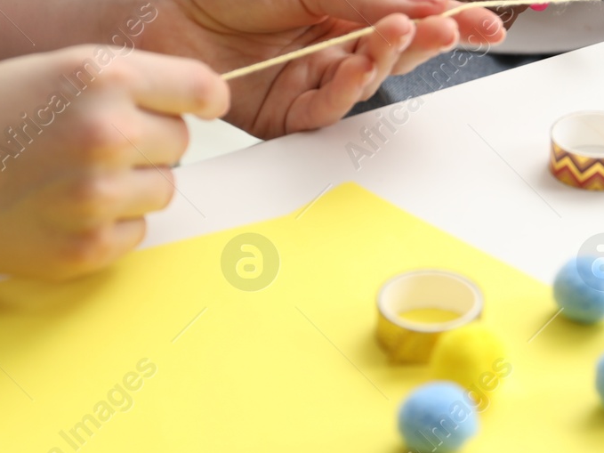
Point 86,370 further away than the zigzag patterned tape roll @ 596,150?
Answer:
No
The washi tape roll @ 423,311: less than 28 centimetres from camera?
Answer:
No
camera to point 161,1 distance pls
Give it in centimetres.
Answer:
I'd estimate 76.4 centimetres.
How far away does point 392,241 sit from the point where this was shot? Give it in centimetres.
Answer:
Close to 65.8 centimetres.
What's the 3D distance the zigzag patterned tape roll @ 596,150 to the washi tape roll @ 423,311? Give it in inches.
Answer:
I get 5.1 inches.
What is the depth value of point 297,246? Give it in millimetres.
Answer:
Roughly 654 millimetres from the viewpoint.
